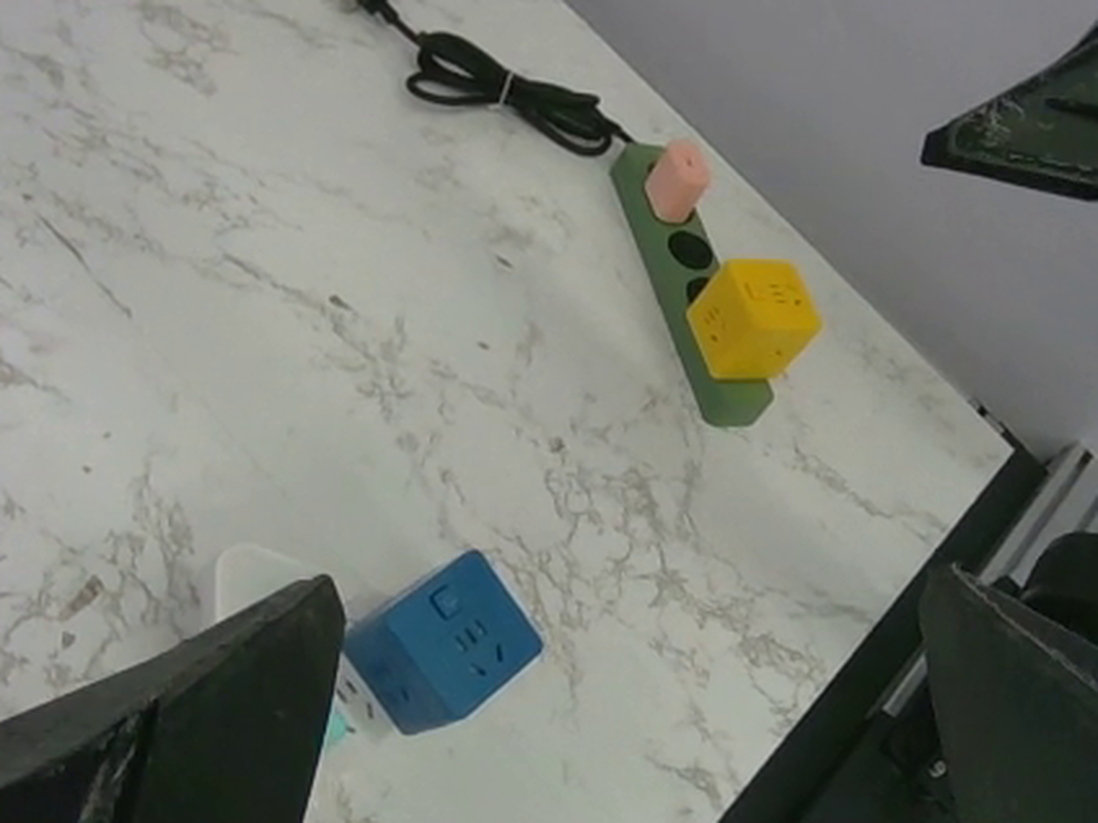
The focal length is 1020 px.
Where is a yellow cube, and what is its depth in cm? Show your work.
Position in the image: (754, 317)
Edge pixels: (725, 263), (779, 372)
Size in pixels = √((779 - 725)² + (372 - 263)²) = 122 px
Physical size ≈ 8.3 cm
Depth = focal length × physical size / size in pixels = 1020 × 8.3 / 122 = 69.4 cm
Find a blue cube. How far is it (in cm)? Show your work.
Position in the image: (449, 645)
Edge pixels: (376, 694), (512, 599)
Size in pixels = √((512 - 376)² + (694 - 599)²) = 166 px
Physical size ≈ 7.7 cm
Depth = focal length × physical size / size in pixels = 1020 × 7.7 / 166 = 47.3 cm
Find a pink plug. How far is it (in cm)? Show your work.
Position in the image: (679, 179)
Edge pixels: (656, 217), (698, 148)
Size in pixels = √((698 - 656)² + (217 - 148)²) = 81 px
Physical size ≈ 5.8 cm
Depth = focal length × physical size / size in pixels = 1020 × 5.8 / 81 = 73.0 cm
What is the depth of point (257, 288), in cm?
61.3
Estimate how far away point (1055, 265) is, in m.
0.832
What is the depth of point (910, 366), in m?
0.850
